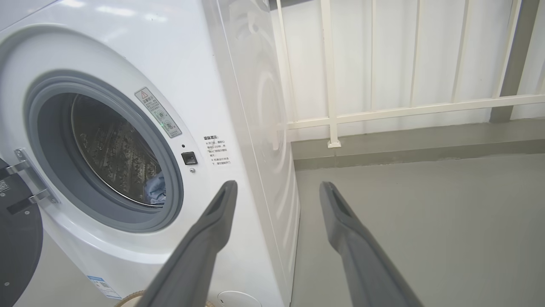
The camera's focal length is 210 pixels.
Question: Estimate the camera's range to the white railing near (382, 114). Answer in a sentence.
Answer: The camera is 1092 mm from the white railing near (382, 114).

Question: How far away does the point at (81, 247) sit from the point where this was shot? Answer in a sentence.
Answer: It's roughly 527 mm from the lens.

Question: Distance from camera: which is greater, the point at (63, 104) or the point at (486, 81)? Tell me briefly.
Answer: Looks like the point at (486, 81).

